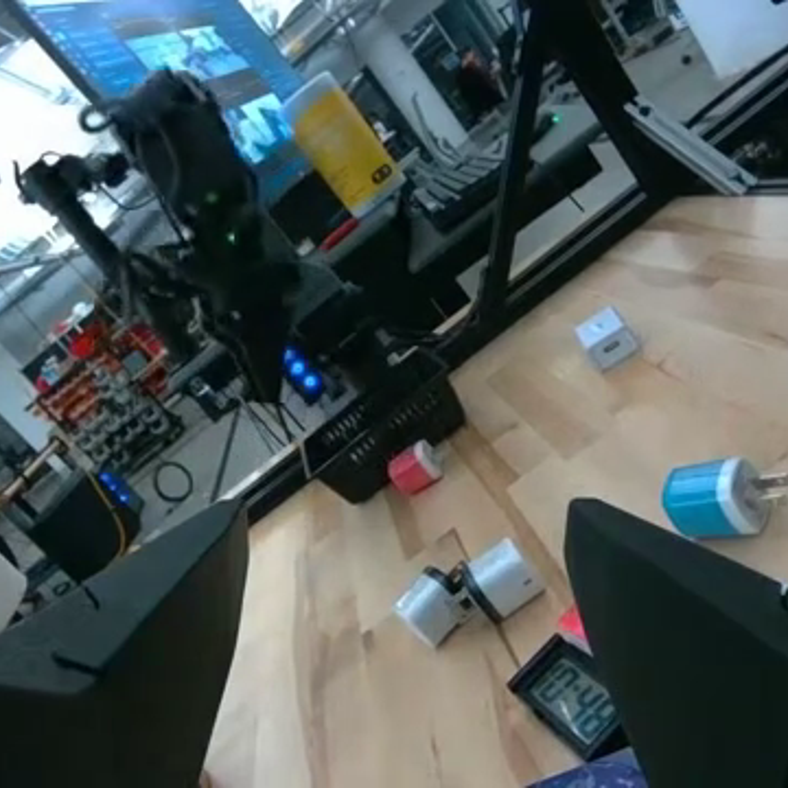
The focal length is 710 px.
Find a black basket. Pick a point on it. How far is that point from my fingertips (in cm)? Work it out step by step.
Where the fingertips would meet: pixel (411, 525), depth ~ 11.0 cm
Black basket: pixel (410, 412), depth ~ 61.3 cm
Forward = object depth - fingertip depth = 61.3 - 11.0 = 50.3 cm
Right of the fingertips ~ 4.6 cm
Down from the fingertips ~ -0.9 cm
Distance = sqrt(forward**2 + right**2 + down**2) = sqrt(50.3**2 + 4.6**2 + (-0.9)**2) = 50.5 cm
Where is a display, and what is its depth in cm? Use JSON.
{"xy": [123, 40], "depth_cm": 103.5}
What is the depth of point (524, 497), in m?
0.463
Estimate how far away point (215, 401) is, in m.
1.222
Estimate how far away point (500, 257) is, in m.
0.730
